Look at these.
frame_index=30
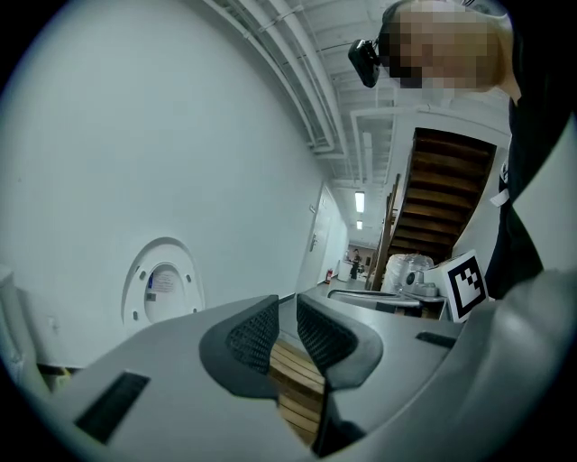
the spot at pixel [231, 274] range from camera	1.04 m
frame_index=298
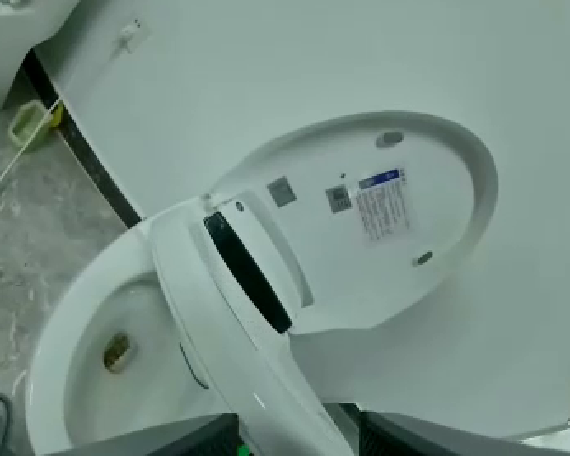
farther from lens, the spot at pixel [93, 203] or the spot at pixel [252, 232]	the spot at pixel [93, 203]
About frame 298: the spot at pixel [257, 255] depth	0.52 m
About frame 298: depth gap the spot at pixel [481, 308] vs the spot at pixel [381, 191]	0.13 m
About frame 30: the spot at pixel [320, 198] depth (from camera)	2.26 m
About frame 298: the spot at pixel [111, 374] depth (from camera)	0.46 m
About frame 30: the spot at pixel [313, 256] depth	2.46 m
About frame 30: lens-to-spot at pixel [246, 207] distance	1.07 m
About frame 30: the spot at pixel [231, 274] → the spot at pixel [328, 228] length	2.35 m
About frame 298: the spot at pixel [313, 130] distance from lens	0.46 m
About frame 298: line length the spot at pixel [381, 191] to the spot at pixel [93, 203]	0.91 m
